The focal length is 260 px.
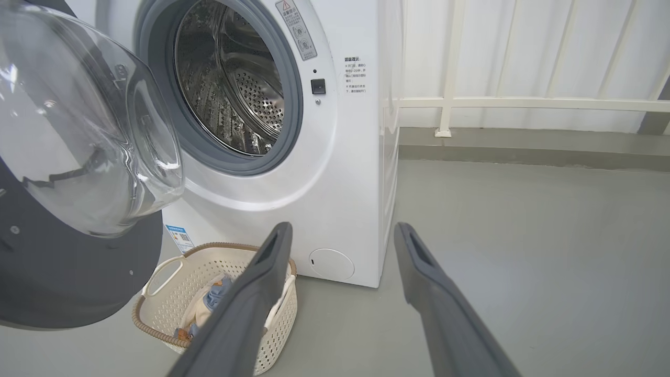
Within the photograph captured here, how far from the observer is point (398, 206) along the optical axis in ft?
2.907

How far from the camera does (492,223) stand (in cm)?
76.4

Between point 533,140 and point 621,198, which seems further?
point 533,140

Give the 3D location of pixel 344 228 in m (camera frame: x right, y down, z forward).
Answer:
(0.022, 0.078, 0.506)

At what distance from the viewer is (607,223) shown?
2.328 feet

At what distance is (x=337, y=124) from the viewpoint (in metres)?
0.397

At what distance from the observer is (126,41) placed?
43.3 centimetres

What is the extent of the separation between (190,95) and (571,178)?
1271 mm

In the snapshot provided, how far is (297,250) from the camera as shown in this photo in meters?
0.582

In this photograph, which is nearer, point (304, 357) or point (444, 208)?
point (304, 357)

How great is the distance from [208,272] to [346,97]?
1.688 feet

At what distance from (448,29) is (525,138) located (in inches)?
22.98

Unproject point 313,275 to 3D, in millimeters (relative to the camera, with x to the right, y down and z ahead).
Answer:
(-47, 207, 617)

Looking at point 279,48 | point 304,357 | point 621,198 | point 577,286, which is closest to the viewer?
point 279,48

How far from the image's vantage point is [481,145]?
3.616 feet

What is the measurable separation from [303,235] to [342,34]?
0.380m

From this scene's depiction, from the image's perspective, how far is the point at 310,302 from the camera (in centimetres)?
58.8

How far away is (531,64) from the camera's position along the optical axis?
39.02 inches

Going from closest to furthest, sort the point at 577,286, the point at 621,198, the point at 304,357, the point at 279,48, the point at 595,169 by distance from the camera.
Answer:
the point at 279,48
the point at 304,357
the point at 577,286
the point at 621,198
the point at 595,169

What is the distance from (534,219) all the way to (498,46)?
695mm

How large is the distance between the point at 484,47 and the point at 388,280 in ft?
3.258

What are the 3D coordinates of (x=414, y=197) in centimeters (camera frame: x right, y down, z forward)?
(29.2, 3.4, 92.4)
